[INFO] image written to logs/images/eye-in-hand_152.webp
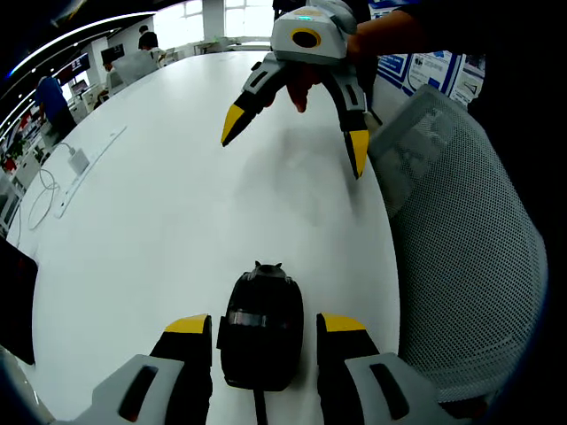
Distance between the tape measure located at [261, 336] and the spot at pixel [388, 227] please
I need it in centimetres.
22.4 cm.
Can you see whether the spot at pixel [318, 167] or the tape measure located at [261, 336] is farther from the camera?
The spot at pixel [318, 167].
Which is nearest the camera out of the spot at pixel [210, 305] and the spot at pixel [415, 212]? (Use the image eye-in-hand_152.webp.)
The spot at pixel [210, 305].
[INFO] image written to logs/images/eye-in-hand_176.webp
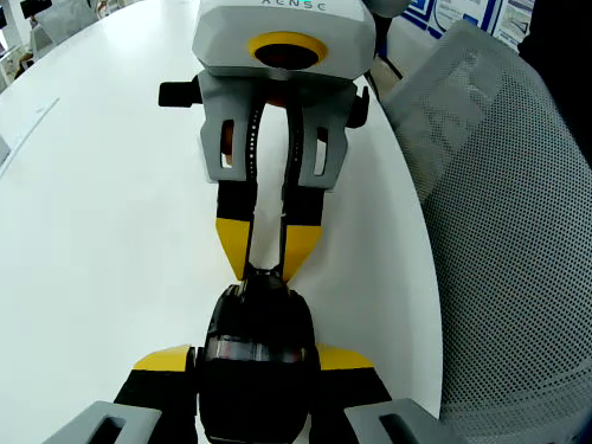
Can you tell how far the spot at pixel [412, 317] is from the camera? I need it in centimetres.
17.8 cm.
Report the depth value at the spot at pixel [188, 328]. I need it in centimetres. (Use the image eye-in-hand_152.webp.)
8.0 cm.
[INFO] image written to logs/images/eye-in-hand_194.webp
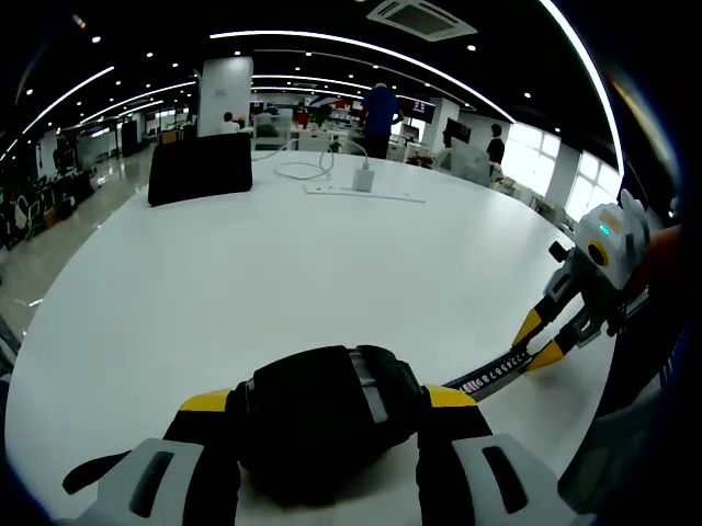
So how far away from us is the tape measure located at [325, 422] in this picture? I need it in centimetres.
6.1 cm.
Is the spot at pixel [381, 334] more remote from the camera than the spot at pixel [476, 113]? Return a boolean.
False
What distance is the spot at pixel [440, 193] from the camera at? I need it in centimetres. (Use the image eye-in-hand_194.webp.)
67.4 cm.
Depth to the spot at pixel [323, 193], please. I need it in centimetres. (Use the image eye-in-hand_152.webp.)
24.3 cm.
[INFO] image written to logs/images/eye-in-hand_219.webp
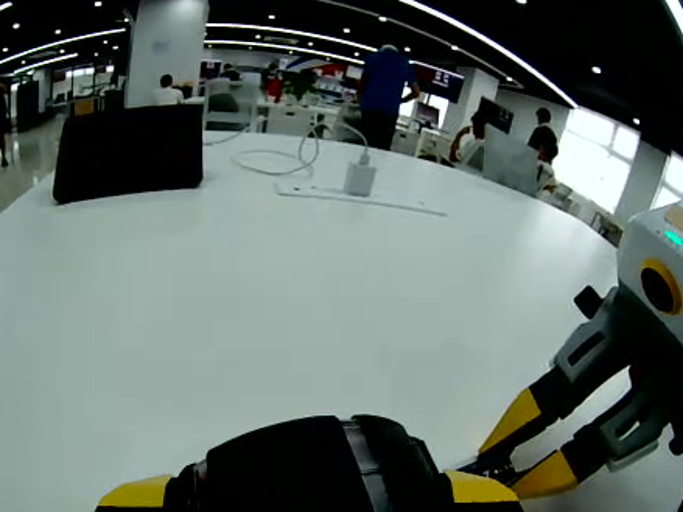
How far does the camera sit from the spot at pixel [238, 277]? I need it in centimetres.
27.0 cm.
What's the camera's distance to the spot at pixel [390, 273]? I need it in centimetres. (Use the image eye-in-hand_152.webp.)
18.9 cm.
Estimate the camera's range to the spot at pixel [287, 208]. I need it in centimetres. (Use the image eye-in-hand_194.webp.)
38.0 cm.
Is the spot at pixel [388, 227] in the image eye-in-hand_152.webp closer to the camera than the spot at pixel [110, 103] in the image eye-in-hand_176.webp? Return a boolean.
True
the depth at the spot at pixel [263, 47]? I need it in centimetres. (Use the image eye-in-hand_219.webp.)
574.6 cm.
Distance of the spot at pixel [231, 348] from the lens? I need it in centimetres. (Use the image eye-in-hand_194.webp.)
16.4 cm.
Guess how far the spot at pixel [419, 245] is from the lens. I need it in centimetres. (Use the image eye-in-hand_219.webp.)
42.2 cm.
